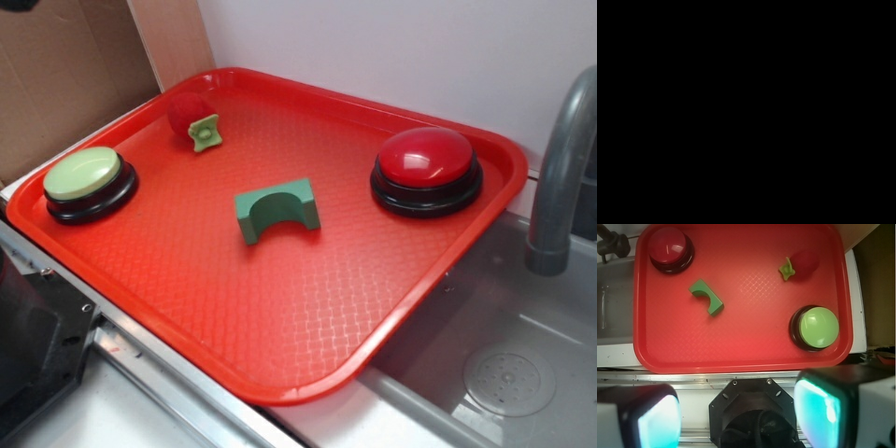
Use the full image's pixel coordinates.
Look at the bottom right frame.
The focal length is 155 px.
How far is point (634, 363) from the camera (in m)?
0.299
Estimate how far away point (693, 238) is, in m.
0.299
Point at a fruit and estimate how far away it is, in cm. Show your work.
Pixel: (802, 263)
Edge pixels: (782, 273), (818, 257)
Apparent size = √((818 − 782)² + (273 − 257)²) = 39 px
Actual size ≈ 7.1 cm
Distance = focal length × actual size / apparent size = 155 × 7.1 / 39 = 28.2 cm
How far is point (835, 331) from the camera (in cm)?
26.3
